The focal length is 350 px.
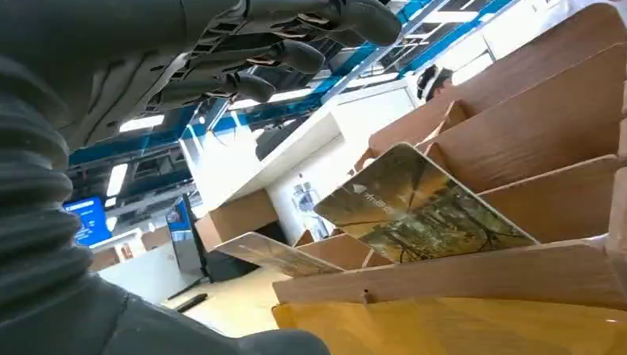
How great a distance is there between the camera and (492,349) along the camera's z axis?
12.1cm

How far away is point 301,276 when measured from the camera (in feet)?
0.70

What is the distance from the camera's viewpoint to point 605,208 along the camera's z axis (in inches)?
4.55

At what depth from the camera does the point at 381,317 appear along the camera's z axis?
0.17 m

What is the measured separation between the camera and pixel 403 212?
4.75 inches

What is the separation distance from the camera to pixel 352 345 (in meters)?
0.19

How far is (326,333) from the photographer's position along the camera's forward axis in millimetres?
210

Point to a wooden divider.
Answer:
(531, 110)

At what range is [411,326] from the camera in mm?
151
